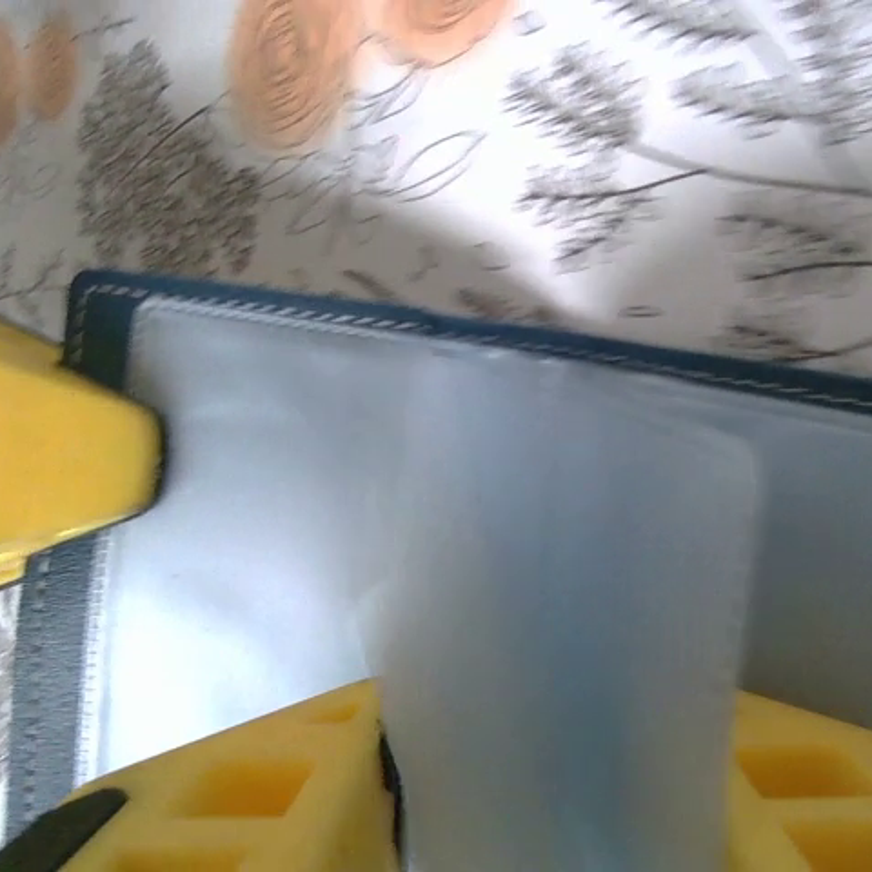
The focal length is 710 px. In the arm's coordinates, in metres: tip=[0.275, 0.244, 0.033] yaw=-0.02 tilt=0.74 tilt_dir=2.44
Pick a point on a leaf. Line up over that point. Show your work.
Leaf: at (435, 168)
Where the gripper would land: (601, 662)
Offset right in the picture ≈ -0.030 m
Offset up in the picture ≈ 0.082 m
Picture right, in the arm's axes = (cos(yaw), sin(yaw)) = (cos(-0.02), sin(-0.02)) = (1.000, -0.020)
Picture up, in the arm's axes = (-sin(yaw), cos(yaw)) = (0.020, 1.000)
Move = offset right * picture right + offset up * picture up = -0.030 * (1.000, -0.020) + 0.082 * (0.020, 1.000) = (-0.028, 0.083) m
Target = tip + move = (0.275, 0.244) + (-0.028, 0.083) = (0.247, 0.327) m
Distance to move = sqrt((-0.028)^2 + 0.083^2) = 0.088 m
Lined up to begin with (within 0.02 m)? 0.088 >= 0.02, so no
